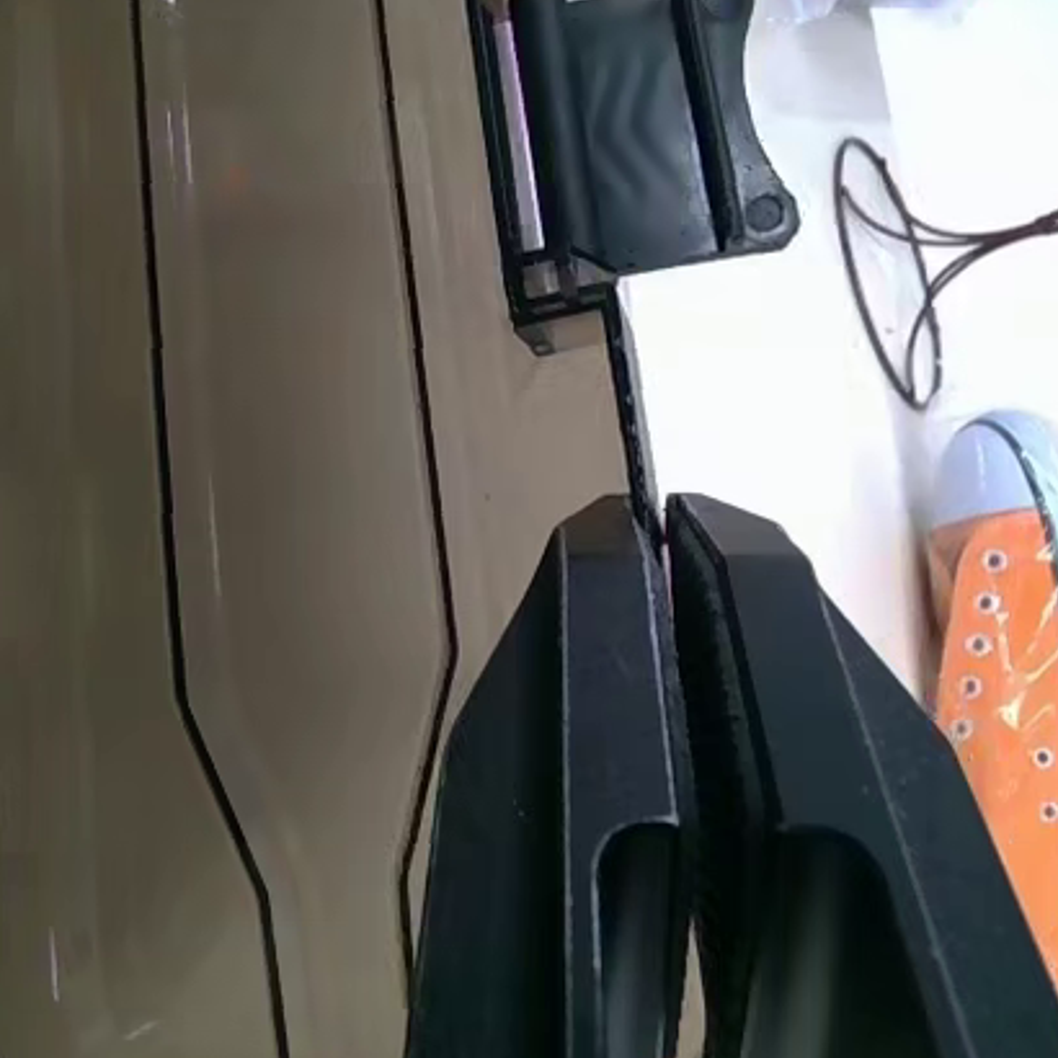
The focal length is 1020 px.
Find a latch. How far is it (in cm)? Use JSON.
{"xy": [630, 169], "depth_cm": 10.8}
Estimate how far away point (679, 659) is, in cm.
7.8
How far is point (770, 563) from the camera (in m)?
0.078
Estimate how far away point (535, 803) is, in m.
0.063
